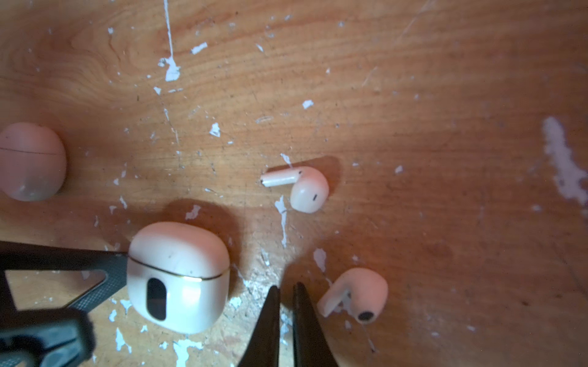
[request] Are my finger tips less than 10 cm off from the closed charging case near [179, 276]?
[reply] Yes.
